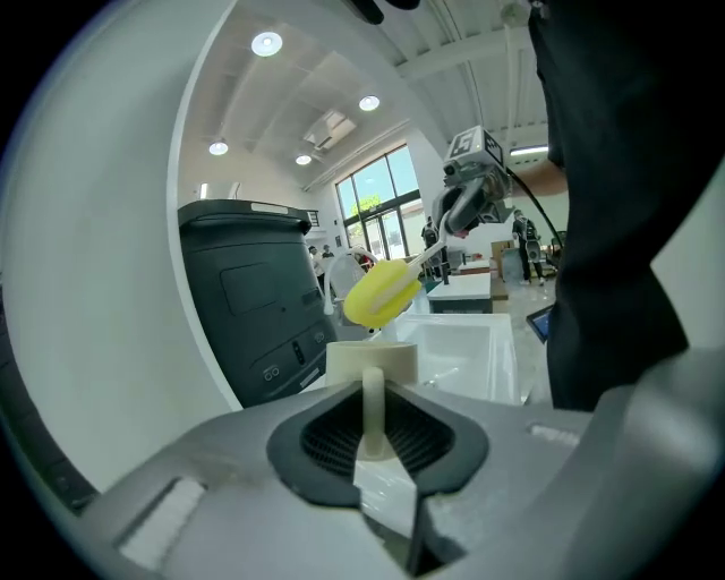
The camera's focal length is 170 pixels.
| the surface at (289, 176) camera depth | 17.1 ft |
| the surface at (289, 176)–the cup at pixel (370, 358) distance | 24.2 ft |
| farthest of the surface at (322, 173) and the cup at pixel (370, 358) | the surface at (322, 173) |
